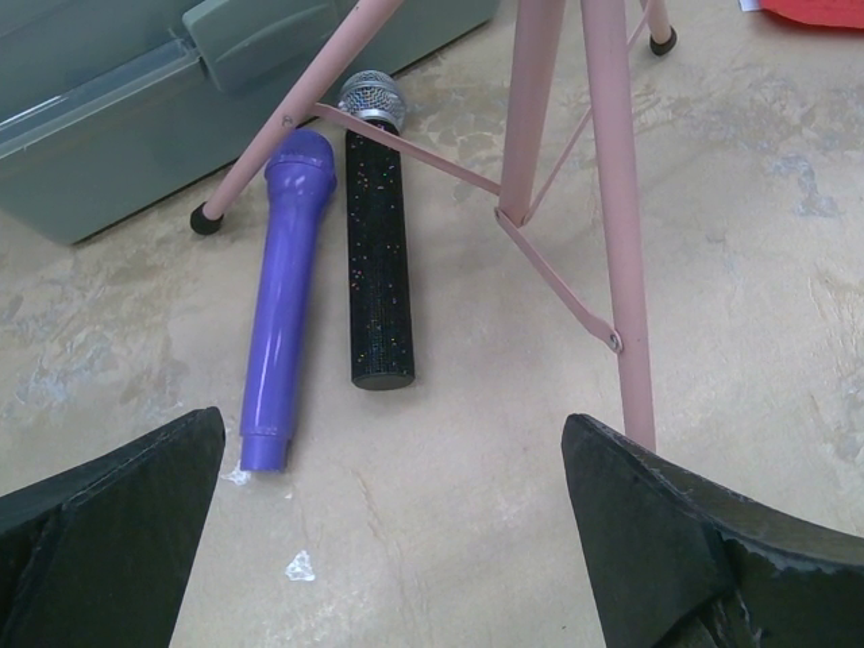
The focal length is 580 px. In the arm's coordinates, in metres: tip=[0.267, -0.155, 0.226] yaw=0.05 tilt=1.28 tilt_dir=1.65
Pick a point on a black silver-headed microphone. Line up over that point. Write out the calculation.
Black silver-headed microphone: pixel (371, 100)
Going straight down, the gripper lands at: (436, 522)
Gap right in the image ≈ -0.041 m
Gap up in the image ≈ 0.275 m
Image right, in the arm's axes = (cos(yaw), sin(yaw)) = (cos(0.05), sin(0.05)) = (0.999, 0.050)
Image up, in the arm's axes = (-sin(yaw), cos(yaw)) = (-0.050, 0.999)
Move = gap right × image right + gap up × image up = -0.041 × (0.999, 0.050) + 0.275 × (-0.050, 0.999) = (-0.055, 0.273) m
Target = tip + move = (0.267, -0.155) + (-0.055, 0.273) = (0.212, 0.118) m
Length of the move = √((-0.055)² + 0.273²) = 0.278 m
Lined up already (within 0.02 m)? 0.278 ≥ 0.02, so no
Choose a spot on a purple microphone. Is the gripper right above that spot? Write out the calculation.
Purple microphone: pixel (300, 168)
Going straight down, the gripper lands at: (436, 522)
Gap right in the image ≈ -0.088 m
Gap up in the image ≈ 0.221 m
Image right, in the arm's axes = (cos(yaw), sin(yaw)) = (cos(0.05), sin(0.05)) = (0.999, 0.050)
Image up, in the arm's axes = (-sin(yaw), cos(yaw)) = (-0.050, 0.999)
Move = gap right × image right + gap up × image up = -0.088 × (0.999, 0.050) + 0.221 × (-0.050, 0.999) = (-0.099, 0.216) m
Target = tip + move = (0.267, -0.155) + (-0.099, 0.216) = (0.168, 0.061) m
Length of the move = √((-0.099)² + 0.216²) = 0.238 m
Lined up (within 0.02 m)? 0.238 ≥ 0.02, so no
